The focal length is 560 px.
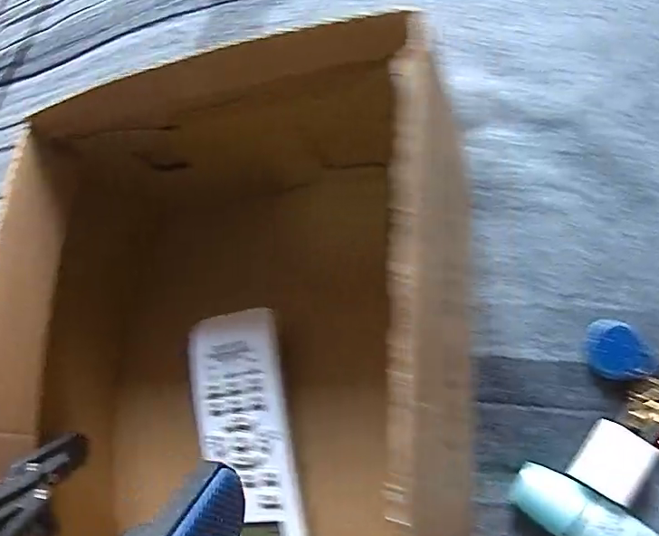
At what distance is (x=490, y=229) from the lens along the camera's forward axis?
26.5 cm

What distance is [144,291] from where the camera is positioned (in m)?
0.33

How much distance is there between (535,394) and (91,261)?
0.25m

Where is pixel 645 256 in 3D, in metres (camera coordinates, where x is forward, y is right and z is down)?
(0.233, 0.148, -0.007)

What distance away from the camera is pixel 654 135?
24.6 cm

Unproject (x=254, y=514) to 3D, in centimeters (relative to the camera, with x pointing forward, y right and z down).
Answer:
(24.9, -4.1, 11.5)

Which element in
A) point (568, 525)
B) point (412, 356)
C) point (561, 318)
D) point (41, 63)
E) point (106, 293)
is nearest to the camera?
point (412, 356)

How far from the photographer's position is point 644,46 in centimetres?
26.1

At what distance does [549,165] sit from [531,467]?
0.489 ft

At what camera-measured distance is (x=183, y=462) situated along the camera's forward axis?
0.950 feet

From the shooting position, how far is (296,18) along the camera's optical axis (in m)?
0.35

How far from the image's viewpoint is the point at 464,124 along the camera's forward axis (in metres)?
0.29

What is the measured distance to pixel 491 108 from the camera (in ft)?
0.93

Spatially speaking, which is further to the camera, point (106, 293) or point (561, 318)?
point (106, 293)

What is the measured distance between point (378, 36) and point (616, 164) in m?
0.14

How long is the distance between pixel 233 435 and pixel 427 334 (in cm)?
14.1

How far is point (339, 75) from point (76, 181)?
0.17 metres

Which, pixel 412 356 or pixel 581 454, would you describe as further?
pixel 581 454

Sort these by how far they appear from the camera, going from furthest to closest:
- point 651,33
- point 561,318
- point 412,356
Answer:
point 651,33
point 561,318
point 412,356

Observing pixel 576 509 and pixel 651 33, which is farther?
pixel 651 33

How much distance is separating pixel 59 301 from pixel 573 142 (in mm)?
283

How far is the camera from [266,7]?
36.9 centimetres

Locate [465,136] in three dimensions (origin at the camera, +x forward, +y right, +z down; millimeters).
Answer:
(285, 70, -71)
